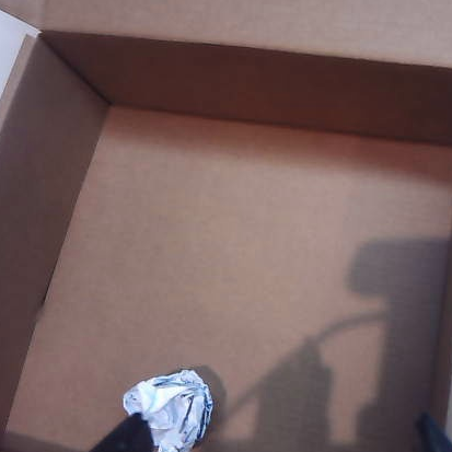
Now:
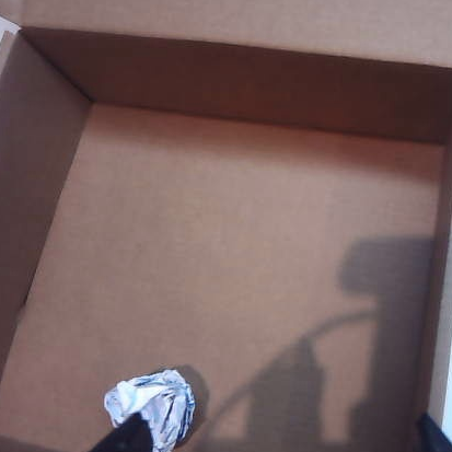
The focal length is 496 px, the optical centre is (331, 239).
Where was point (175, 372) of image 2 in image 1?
[193, 372]
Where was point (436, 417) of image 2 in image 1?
out of view
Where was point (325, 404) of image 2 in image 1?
[341, 405]
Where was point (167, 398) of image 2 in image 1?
[186, 399]
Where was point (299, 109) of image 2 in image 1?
[315, 112]
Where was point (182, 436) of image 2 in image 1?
[200, 436]
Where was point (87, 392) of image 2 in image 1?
[104, 391]
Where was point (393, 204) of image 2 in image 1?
[409, 206]
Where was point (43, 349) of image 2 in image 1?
[61, 349]
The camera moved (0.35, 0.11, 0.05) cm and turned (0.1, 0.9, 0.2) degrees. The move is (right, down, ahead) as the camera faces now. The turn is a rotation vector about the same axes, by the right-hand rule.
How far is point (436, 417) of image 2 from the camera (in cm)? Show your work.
In image 1: out of view, so can't triangulate
Depth by eye ≈ 16.3 cm
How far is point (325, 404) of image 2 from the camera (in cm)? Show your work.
In image 1: (341, 405)
Lens distortion: small
Corrected for the turn = (341, 405) rotated by (-0.1, -0.9, -0.2) degrees = (334, 406)
Shift in x = 334 - 325 = 9 px, too small to triangulate
Depth by eye ≈ 22.2 cm
